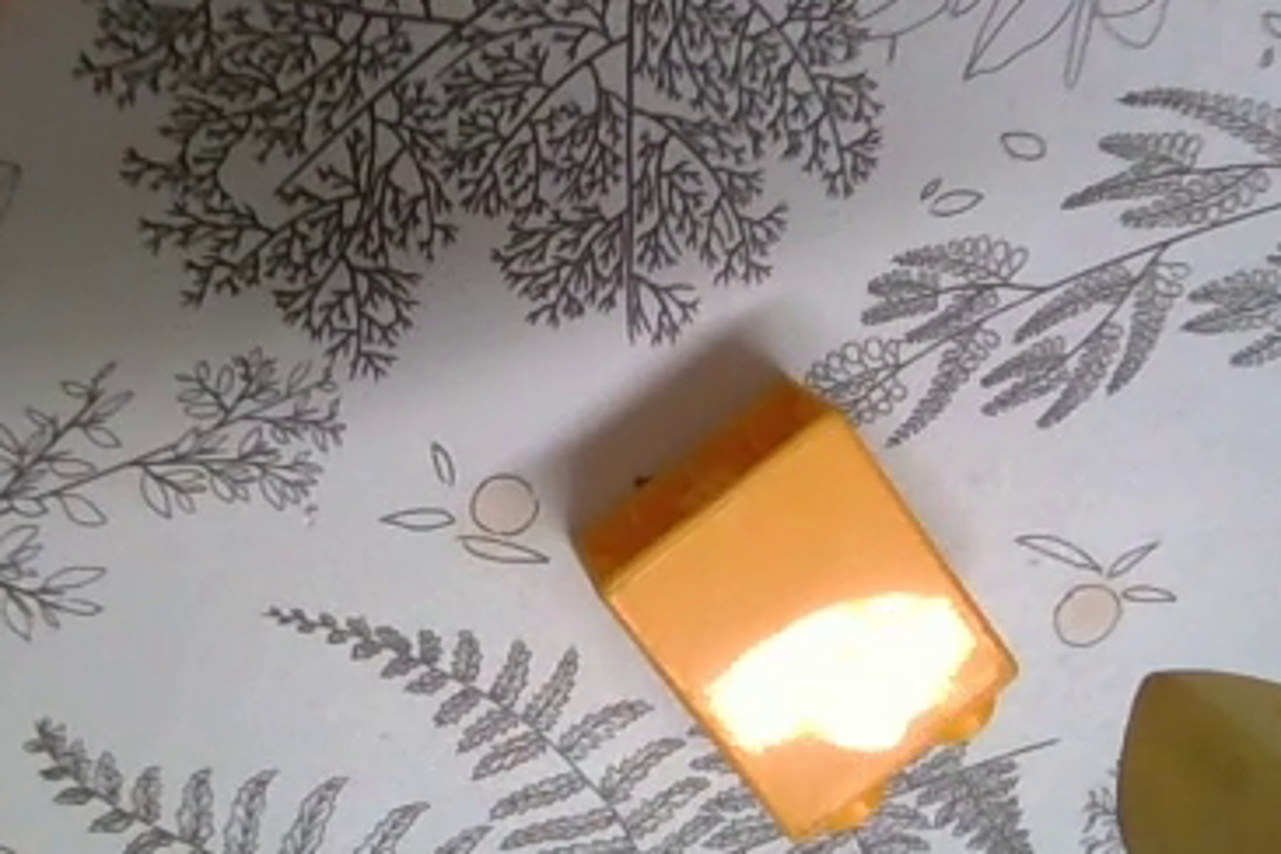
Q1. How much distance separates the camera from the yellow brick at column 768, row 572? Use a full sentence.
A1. From the lens, the yellow brick at column 768, row 572 is about 142 mm away.

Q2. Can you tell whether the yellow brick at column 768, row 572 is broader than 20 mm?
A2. yes

